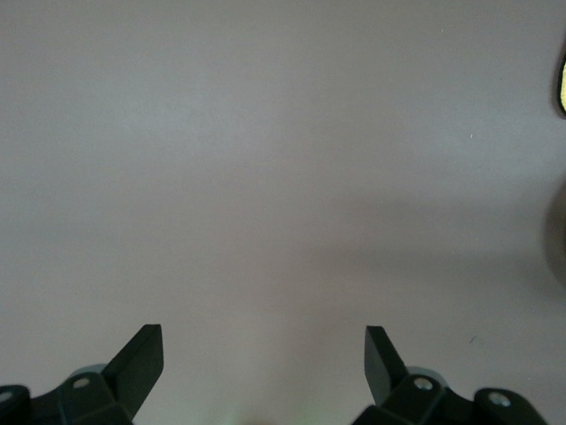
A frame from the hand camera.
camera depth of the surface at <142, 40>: 58.1 cm
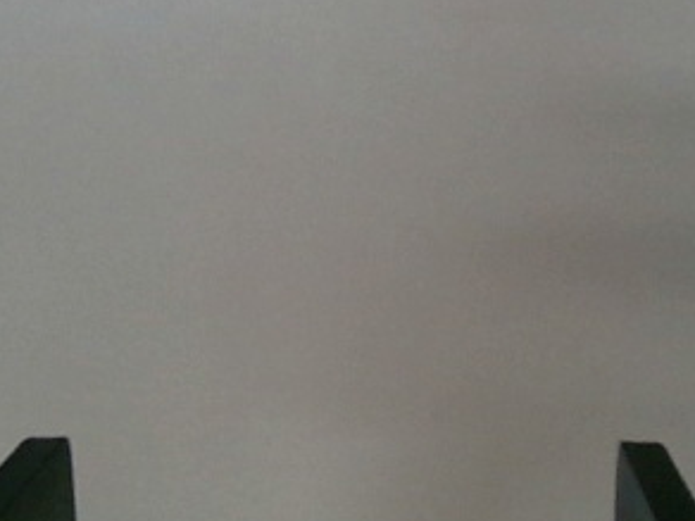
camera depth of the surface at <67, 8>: 59.9 cm
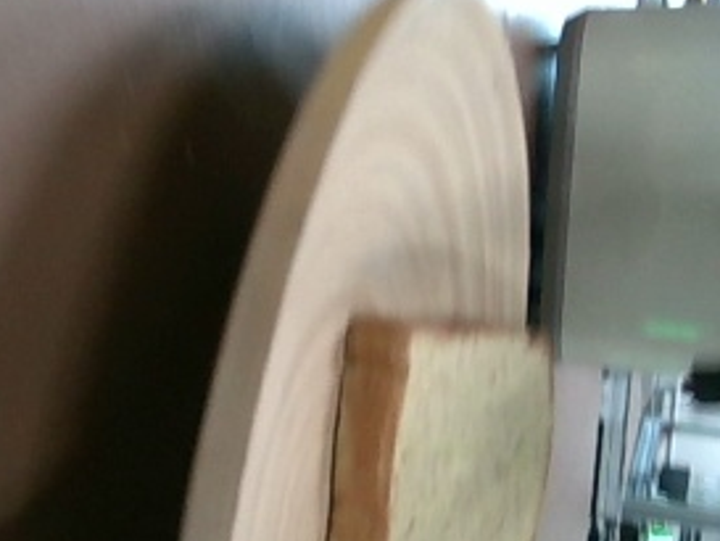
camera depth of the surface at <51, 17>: 17.4 cm
